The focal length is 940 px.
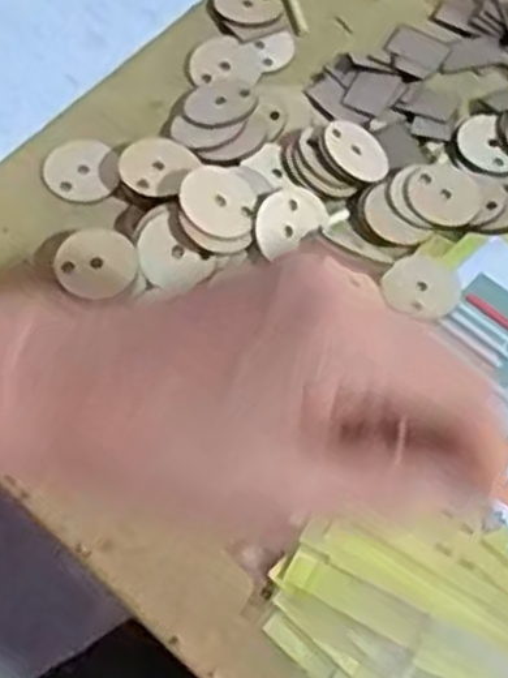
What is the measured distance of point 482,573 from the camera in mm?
352

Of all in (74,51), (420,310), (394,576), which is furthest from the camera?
(74,51)

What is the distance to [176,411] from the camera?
9.18 inches

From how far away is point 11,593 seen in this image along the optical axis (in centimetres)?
110.7

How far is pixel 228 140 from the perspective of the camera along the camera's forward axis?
1.439ft

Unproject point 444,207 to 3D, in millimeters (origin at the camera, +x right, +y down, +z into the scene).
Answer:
(88, -60, 431)

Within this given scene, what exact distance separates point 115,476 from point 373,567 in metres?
0.148

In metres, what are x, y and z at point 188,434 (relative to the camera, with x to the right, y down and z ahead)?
(-0.016, 0.024, 0.234)

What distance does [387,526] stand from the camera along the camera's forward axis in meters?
0.255

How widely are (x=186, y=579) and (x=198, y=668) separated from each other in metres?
0.034

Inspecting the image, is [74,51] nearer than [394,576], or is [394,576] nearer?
[394,576]

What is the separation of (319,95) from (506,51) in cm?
10.5

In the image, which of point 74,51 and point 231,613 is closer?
point 231,613

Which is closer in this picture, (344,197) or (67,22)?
(344,197)

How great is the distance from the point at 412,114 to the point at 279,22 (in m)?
0.088

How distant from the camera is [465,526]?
36.1 centimetres

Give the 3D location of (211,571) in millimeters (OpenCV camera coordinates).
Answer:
(-16, 91, 362)

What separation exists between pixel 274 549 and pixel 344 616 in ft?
0.122

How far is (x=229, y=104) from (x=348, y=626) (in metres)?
0.248

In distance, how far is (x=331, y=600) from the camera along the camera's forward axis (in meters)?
0.351

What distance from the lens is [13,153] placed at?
0.447 m

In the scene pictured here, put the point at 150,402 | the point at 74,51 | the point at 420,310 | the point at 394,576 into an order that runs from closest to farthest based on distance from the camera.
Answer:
1. the point at 150,402
2. the point at 394,576
3. the point at 420,310
4. the point at 74,51

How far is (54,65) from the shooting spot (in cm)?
47.4
